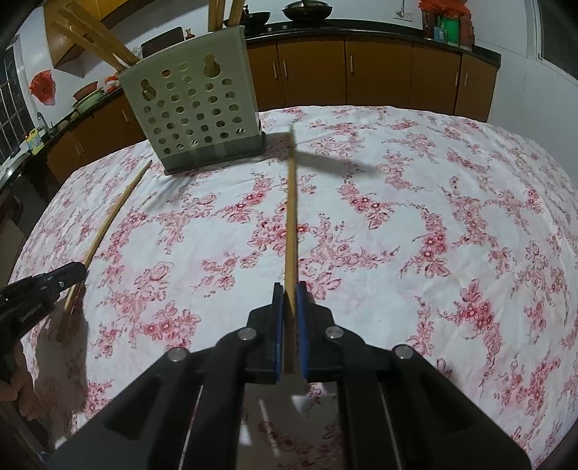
Looking at the spot at (232, 231) and the spot at (204, 341), what sits nearer the lens is the spot at (204, 341).
In this image, the depth of the spot at (249, 177) is roughly eight inches.
The camera is separated from the spot at (110, 147) by fifty-four inches.
The camera is separated from the spot at (187, 242) by seven inches.
